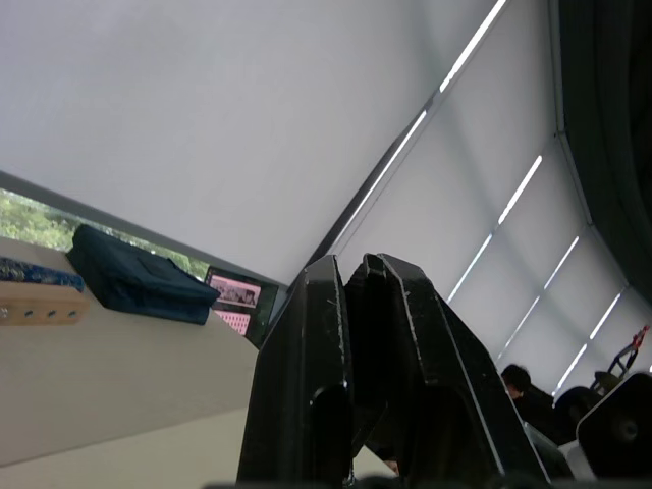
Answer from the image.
Is the surface at (616, 416) farther from the camera than the surface at (118, 216)? Answer: No
What is the Euclidean distance between the surface at (424, 279) and the surface at (224, 153) in centimetres? Digits only. Answer: 83.5
Which one's further back, the surface at (224, 153) or the surface at (294, 292)? Answer: surface at (224, 153)
Which is further off, the surface at (424, 279) or the surface at (185, 239)? Answer: surface at (185, 239)
